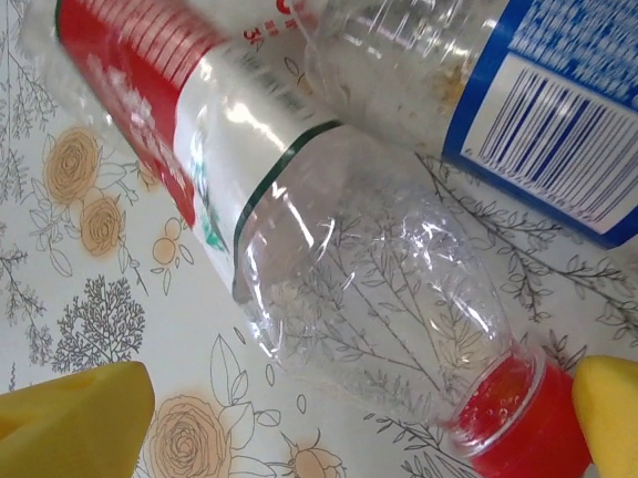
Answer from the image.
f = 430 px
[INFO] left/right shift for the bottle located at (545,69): 31 mm right.
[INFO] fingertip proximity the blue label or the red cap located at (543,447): The red cap.
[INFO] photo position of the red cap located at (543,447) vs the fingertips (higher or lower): Lower.
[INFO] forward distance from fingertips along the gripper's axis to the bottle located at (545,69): 8 mm.
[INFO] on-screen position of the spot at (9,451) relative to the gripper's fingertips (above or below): Below.
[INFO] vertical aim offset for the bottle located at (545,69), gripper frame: 63 mm up.
